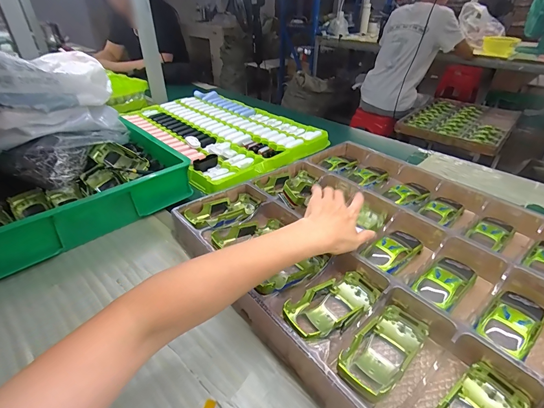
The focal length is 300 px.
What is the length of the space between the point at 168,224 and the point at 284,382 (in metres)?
0.353

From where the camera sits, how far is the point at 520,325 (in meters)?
0.337

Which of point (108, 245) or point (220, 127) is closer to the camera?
point (108, 245)

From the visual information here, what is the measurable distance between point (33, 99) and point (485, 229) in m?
0.755

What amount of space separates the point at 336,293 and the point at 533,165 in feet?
5.715

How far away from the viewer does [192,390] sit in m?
0.315

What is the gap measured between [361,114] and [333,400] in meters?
2.128

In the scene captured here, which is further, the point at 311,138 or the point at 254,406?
the point at 311,138

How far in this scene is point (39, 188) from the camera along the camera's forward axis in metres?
0.544

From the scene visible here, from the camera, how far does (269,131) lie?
0.865m

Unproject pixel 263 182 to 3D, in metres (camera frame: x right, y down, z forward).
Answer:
(-0.016, -0.042, 0.603)

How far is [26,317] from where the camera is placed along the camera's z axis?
16.36 inches

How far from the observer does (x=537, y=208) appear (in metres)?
0.596

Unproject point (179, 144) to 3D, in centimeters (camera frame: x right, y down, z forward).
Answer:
(-24.2, -15.6, 79.8)

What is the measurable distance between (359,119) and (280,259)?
2.072 m

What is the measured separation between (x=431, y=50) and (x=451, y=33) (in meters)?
0.116

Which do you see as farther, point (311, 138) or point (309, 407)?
point (311, 138)

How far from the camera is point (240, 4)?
2441 millimetres

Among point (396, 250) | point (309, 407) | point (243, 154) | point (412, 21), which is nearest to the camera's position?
point (309, 407)

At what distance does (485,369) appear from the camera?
0.314 m

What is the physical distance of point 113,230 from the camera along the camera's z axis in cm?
53.0

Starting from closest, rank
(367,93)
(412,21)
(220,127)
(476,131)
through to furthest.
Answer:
(220,127) → (476,131) → (412,21) → (367,93)

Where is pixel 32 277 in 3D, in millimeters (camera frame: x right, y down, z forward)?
(-340, 105, 431)
